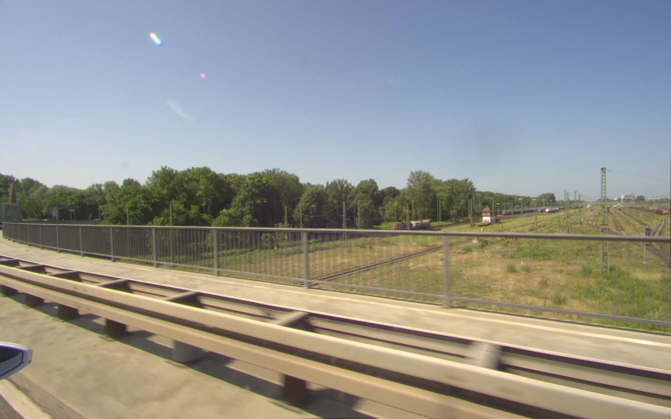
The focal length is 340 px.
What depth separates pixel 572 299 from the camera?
114ft

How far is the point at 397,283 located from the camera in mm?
44150

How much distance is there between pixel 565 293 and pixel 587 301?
475 cm

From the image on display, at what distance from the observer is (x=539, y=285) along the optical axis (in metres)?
41.5

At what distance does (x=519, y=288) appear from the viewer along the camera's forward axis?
4016 centimetres

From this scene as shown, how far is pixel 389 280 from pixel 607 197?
3078 centimetres

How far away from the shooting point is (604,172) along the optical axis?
150 ft

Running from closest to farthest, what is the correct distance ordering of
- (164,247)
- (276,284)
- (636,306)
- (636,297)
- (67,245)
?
(164,247) → (67,245) → (636,306) → (636,297) → (276,284)

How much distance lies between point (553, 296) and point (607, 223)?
64.8 feet

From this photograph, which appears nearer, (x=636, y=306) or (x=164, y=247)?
(x=164, y=247)

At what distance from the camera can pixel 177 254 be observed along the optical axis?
7.76 meters

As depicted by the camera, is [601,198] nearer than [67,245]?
No

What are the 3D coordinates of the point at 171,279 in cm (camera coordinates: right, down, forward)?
(-325, 122, 678)

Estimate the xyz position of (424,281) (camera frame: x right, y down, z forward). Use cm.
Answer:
(1167, 836, 4526)

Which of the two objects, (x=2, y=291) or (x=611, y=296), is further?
(x=611, y=296)

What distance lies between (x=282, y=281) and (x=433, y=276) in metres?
21.1

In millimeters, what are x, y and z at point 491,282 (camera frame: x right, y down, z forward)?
(19801, 8149, 43794)

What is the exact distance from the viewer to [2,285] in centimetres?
603

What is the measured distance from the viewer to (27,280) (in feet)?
15.5

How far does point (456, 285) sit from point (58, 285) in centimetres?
4341

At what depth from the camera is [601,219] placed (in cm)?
4588

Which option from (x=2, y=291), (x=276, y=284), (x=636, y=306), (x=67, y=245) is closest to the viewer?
(x=2, y=291)

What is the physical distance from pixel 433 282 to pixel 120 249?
39772mm
